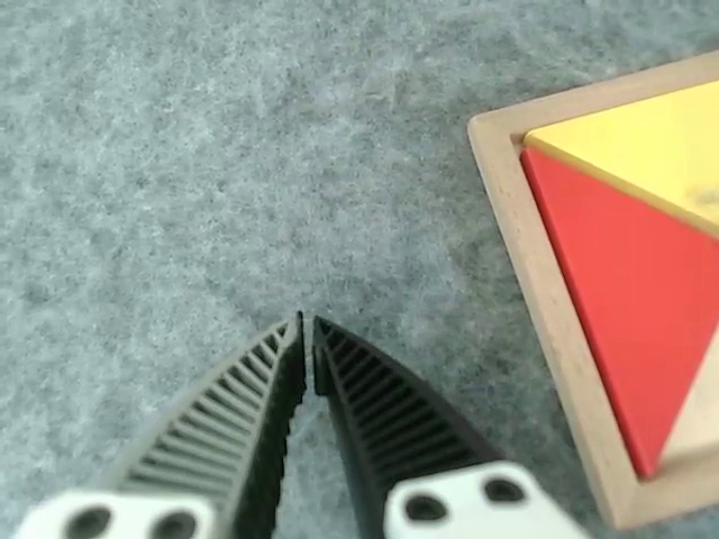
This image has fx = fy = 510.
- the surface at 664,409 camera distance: 126 mm
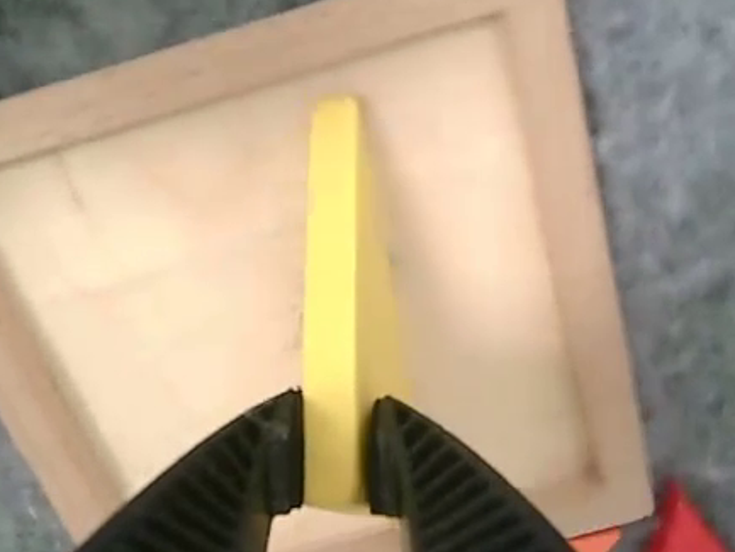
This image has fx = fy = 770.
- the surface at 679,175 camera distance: 154 mm
